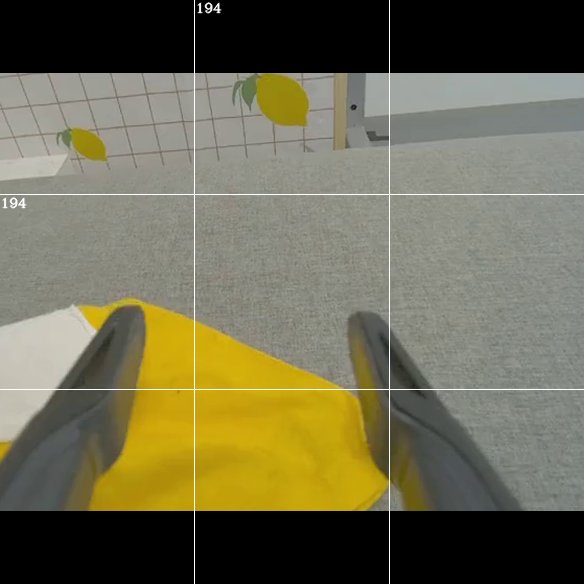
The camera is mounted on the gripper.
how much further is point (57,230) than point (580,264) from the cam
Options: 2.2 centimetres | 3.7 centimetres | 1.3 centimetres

3.7 centimetres

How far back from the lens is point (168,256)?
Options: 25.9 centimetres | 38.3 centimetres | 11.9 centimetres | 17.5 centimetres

25.9 centimetres

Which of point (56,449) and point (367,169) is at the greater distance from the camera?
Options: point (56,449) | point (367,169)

point (367,169)

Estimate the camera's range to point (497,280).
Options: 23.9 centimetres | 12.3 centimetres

23.9 centimetres

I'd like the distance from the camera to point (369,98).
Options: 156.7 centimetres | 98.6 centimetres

98.6 centimetres

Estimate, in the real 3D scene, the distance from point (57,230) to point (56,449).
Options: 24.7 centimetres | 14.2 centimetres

24.7 centimetres

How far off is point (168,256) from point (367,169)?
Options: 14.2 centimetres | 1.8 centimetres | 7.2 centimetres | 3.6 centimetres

14.2 centimetres

